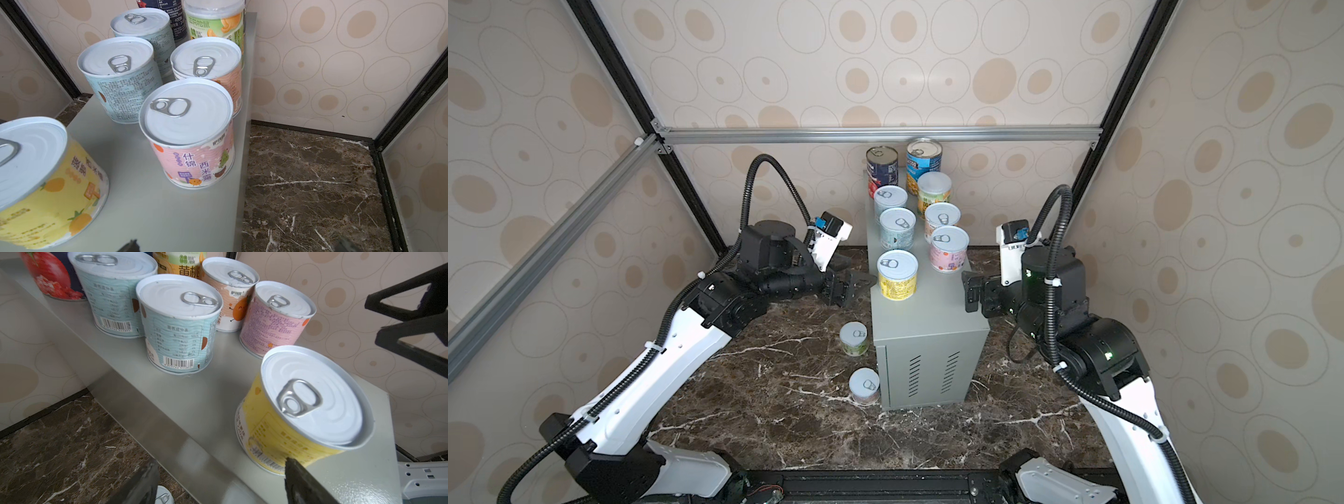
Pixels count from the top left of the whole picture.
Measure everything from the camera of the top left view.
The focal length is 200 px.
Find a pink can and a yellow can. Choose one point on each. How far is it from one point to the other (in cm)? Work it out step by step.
Pink can: pixel (191, 133), depth ≈ 14.8 cm
Yellow can: pixel (23, 183), depth ≈ 12.2 cm
Difference in the image plane ≈ 10.1 cm
Depth difference = 14.8 - 12.2 = 2.6 cm
Straight-line distance = √(difference in the image plane² + depth difference²) = √(10.1² + 2.6²) = 10.4 cm
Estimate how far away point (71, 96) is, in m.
0.83
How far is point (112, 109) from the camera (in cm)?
22.0
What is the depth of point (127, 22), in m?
0.26
